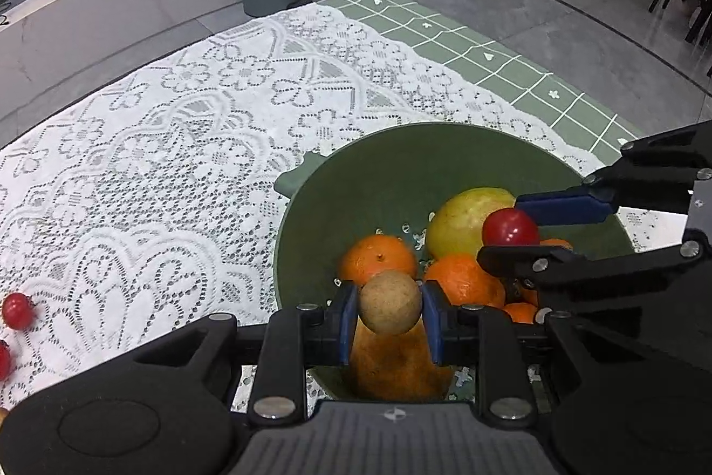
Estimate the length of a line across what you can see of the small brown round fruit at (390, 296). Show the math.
Physical span ~ 2.4 cm
Opposite edges: (390, 270), (390, 334)
Span in the image = 334 - 270 = 64 px
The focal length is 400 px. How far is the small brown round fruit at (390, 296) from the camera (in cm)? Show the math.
Depth = focal length * physical span / span in the image = 400 * 2.4 / 64 = 15.0 cm
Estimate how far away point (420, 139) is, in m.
0.256
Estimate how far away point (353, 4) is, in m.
0.553
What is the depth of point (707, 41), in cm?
200.8
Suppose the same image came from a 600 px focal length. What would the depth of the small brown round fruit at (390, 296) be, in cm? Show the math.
Depth = focal length * physical span / span in the image = 600 * 2.4 / 64 = 22.5 cm
